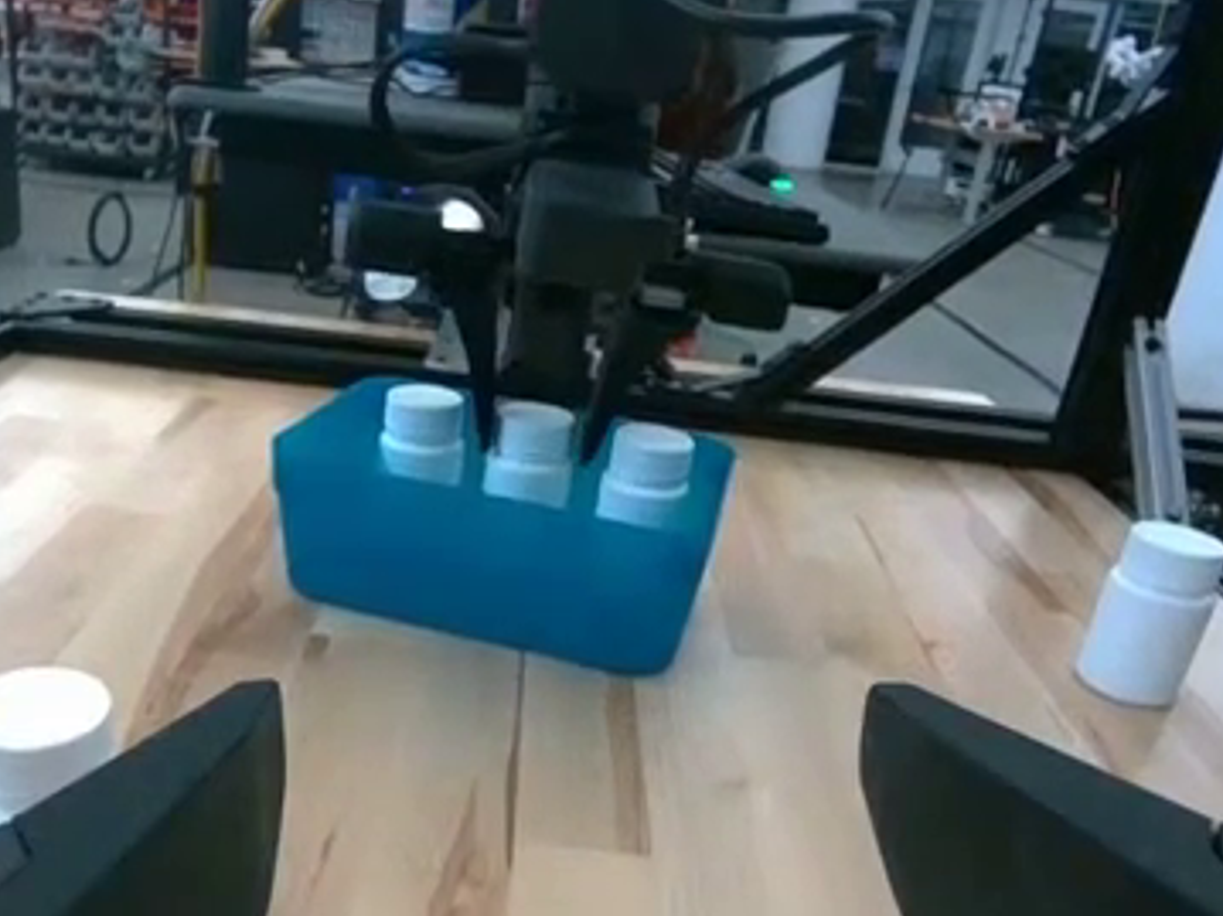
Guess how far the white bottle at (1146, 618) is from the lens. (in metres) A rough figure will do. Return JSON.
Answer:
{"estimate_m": 0.47}
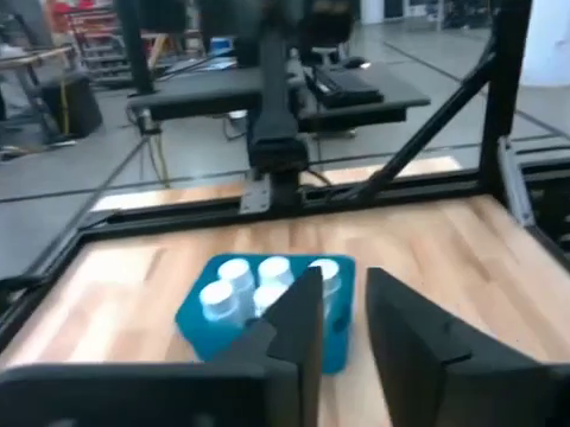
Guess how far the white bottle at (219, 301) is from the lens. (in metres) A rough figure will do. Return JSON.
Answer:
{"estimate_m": 0.40}
